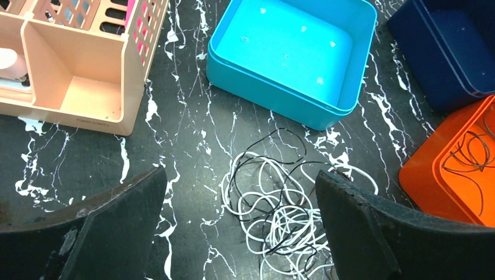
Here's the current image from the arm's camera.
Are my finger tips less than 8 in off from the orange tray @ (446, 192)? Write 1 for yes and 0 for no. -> 0
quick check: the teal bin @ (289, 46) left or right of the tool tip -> right
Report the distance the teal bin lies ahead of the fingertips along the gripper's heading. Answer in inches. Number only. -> 10.2
